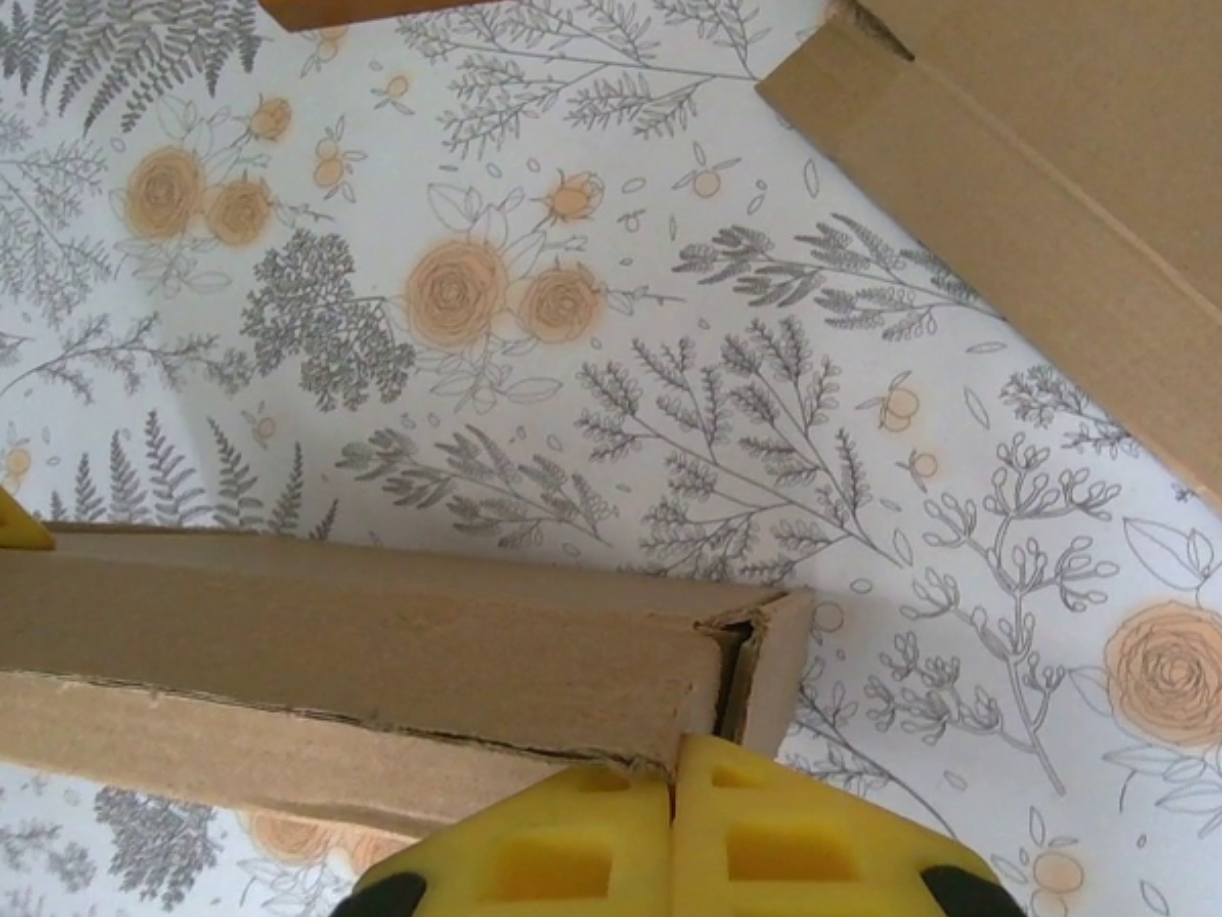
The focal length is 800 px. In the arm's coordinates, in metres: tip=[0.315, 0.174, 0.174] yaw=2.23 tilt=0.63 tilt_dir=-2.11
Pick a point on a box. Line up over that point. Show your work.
Box: pixel (1094, 148)
Spot straight below the gripper: (792, 668)
Gap right in the picture ≈ 0.092 m
Gap up in the picture ≈ 0.146 m
Picture right, in the arm's axes = (cos(yaw), sin(yaw)) = (cos(2.23), sin(2.23)) = (-0.612, 0.790)
Picture up, in the arm's axes = (-sin(yaw), cos(yaw)) = (-0.790, -0.612)
Move = gap right * picture right + gap up * picture up = 0.092 * (-0.612, 0.790) + 0.146 * (-0.790, -0.612) = (-0.172, -0.017) m
New position = tip + move = (0.315, 0.174) + (-0.172, -0.017) = (0.143, 0.157) m
Distance to move = sqrt((-0.172)^2 + (-0.017)^2) = 0.173 m
Lined up to begin with (within 0.02 m)? 0.173 >= 0.02, so no
